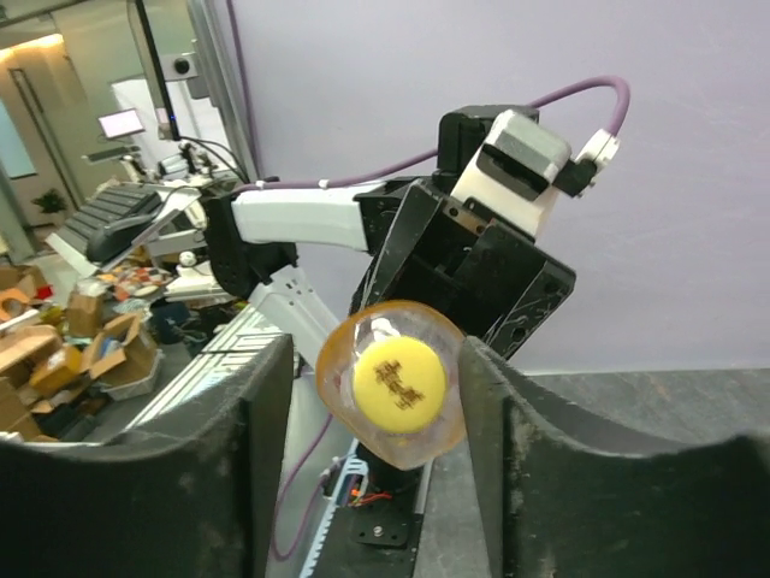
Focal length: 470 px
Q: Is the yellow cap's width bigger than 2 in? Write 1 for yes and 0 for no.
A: 0
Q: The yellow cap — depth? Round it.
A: I'd say 6 in.
